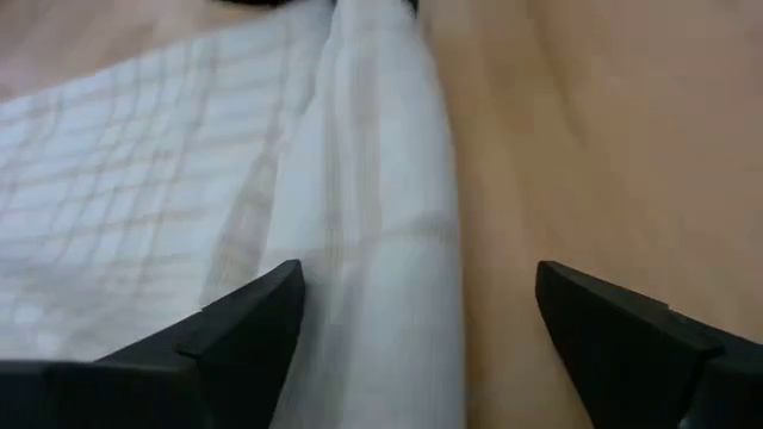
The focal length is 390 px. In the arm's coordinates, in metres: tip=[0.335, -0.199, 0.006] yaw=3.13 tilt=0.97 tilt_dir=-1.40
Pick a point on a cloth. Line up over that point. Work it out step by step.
Cloth: pixel (244, 153)
Spot straight below the gripper: (420, 286)
Gap right in the picture ≈ -0.080 m
Gap up in the picture ≈ 0.078 m
Picture right, in the arm's axes = (cos(yaw), sin(yaw)) = (cos(3.13), sin(3.13)) = (-1.000, 0.012)
Picture up, in the arm's axes = (-sin(yaw), cos(yaw)) = (-0.012, -1.000)
Move = gap right × picture right + gap up × picture up = -0.080 × (-1.000, 0.012) + 0.078 × (-0.012, -1.000) = (0.079, -0.079) m
New position = tip + move = (0.335, -0.199) + (0.079, -0.079) = (0.414, -0.278) m
Length of the move = √(0.079² + (-0.079)²) = 0.112 m
Already lined up (within 0.02 m)? 0.112 ≥ 0.02, so no
